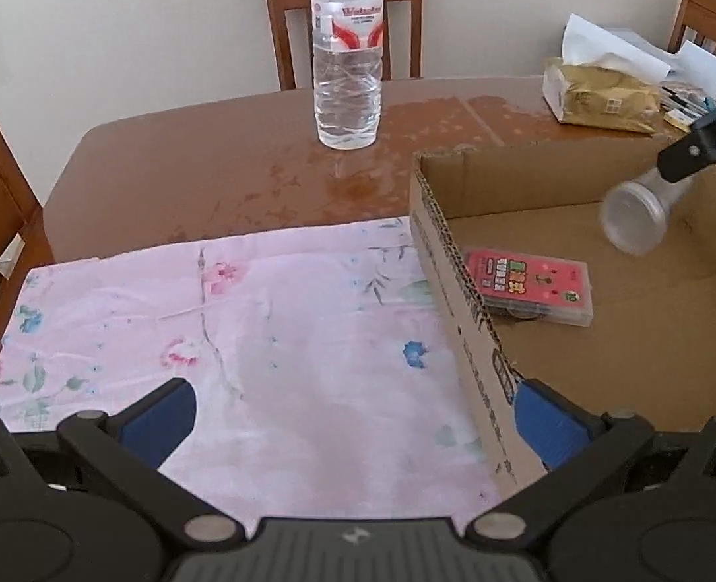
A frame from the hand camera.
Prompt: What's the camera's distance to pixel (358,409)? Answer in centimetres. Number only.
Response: 26.7

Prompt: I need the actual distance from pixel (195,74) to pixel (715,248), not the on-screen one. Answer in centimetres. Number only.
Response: 118.3

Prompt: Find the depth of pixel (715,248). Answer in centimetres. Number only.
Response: 32.6

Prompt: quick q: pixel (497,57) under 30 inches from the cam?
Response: no

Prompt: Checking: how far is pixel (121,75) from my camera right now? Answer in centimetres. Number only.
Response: 106.7

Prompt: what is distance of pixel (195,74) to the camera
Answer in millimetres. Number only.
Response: 1120

